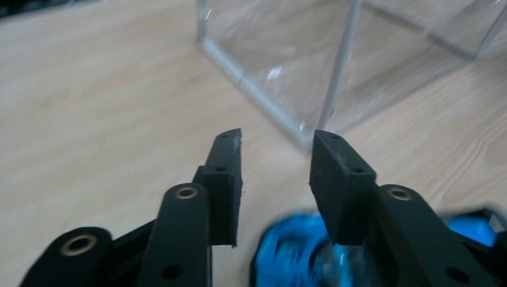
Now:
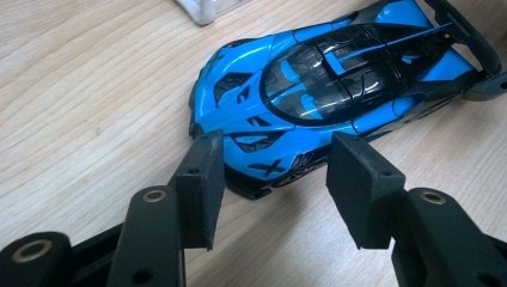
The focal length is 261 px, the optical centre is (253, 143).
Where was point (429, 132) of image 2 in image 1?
out of view
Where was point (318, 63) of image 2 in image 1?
hidden
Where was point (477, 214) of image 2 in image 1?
out of view
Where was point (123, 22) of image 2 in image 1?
[258, 147]
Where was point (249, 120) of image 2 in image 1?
hidden
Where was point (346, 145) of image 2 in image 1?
on the gripper
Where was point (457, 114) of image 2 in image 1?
out of view
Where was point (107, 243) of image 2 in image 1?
on the gripper
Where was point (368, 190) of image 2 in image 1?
on the gripper
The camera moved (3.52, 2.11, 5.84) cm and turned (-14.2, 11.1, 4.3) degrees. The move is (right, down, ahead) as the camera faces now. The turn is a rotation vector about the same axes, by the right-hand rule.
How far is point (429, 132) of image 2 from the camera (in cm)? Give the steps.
Same point in image 1: out of view, so can't triangulate
Depth by eye ≈ 14.5 cm
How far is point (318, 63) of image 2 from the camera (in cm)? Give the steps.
Same point in image 1: hidden, so can't triangulate
Depth by eye ≈ 10.1 cm
